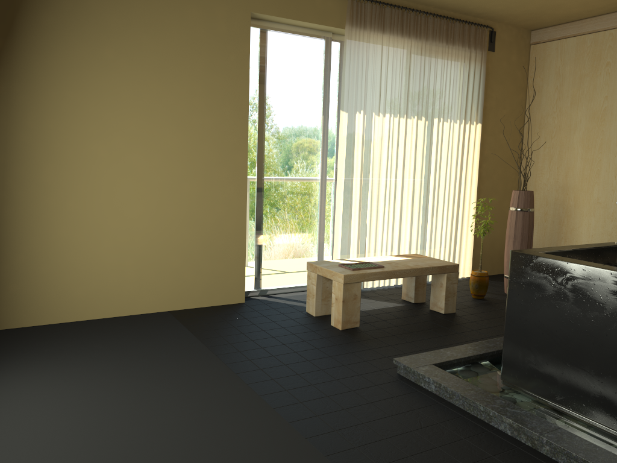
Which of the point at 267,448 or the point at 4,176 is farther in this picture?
the point at 4,176

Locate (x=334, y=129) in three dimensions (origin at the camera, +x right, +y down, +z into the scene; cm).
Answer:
(23, -86, 489)

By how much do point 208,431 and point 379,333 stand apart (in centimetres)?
169

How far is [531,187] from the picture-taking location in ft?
19.1

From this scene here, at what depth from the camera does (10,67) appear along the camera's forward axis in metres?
3.40

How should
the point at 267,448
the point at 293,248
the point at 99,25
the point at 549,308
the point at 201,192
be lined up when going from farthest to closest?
the point at 293,248 → the point at 201,192 → the point at 99,25 → the point at 549,308 → the point at 267,448

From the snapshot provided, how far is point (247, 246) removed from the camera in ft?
14.9

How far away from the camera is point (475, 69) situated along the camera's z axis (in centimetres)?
535

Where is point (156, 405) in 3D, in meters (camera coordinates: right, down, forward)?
(-0.72, 0.87, 2.54)

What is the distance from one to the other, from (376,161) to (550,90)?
2.20 m

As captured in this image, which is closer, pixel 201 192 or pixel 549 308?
pixel 549 308

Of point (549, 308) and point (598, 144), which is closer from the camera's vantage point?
point (549, 308)

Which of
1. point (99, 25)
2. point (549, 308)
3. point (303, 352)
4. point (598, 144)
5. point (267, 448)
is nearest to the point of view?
point (267, 448)

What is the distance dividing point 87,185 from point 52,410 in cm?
171

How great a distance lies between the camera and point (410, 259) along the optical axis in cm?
441

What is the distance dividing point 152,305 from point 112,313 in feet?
0.95

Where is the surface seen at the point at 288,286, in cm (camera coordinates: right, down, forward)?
(-18, 56, 480)

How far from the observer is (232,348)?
3.34 meters

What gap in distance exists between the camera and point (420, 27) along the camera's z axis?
4969 mm

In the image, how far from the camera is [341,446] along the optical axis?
2.23 m

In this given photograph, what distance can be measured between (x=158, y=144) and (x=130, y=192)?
0.41m

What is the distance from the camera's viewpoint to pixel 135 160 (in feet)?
12.6

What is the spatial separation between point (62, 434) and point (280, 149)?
2918mm
